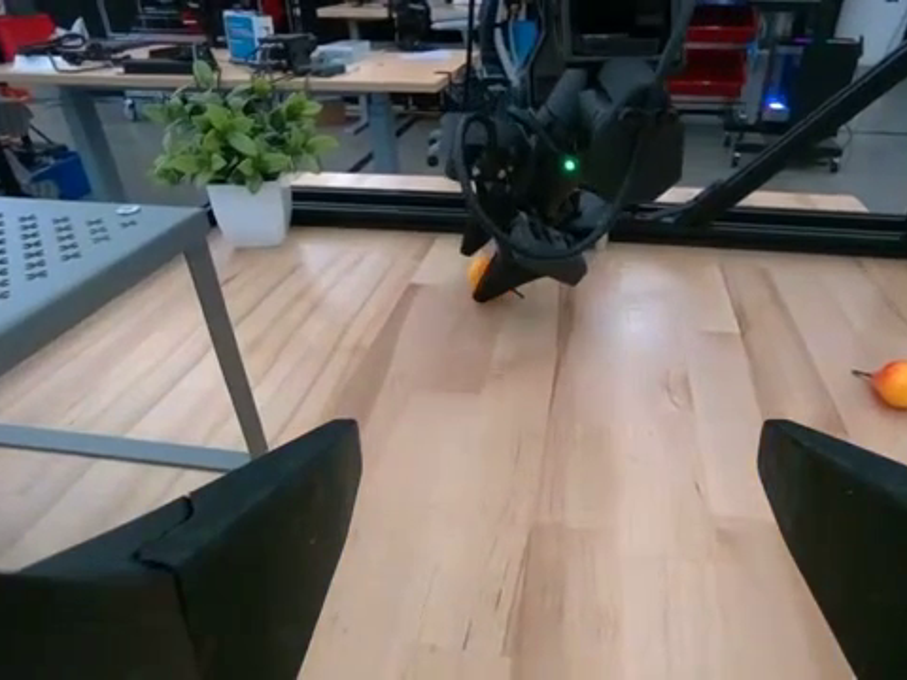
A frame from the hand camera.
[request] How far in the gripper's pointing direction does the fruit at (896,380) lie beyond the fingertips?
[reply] 26.2 cm.
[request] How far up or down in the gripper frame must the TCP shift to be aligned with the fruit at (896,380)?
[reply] 9.8 cm down.
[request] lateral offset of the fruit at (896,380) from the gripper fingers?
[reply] 23.6 cm right.
